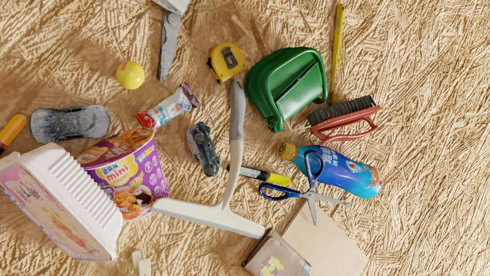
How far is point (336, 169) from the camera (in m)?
0.710
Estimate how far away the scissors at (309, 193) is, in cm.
71.3
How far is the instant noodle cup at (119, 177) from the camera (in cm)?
56.7
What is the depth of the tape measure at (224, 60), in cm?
65.7
